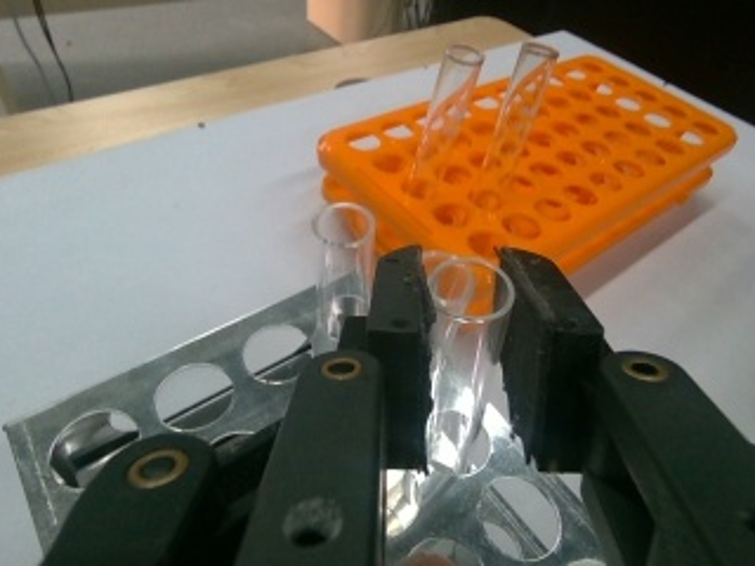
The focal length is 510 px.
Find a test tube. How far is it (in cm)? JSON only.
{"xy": [461, 64], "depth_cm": 18.7}
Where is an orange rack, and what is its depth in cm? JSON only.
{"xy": [626, 145], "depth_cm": 29.7}
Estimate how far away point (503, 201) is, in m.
0.24
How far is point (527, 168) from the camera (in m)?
0.26
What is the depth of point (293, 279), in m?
0.26
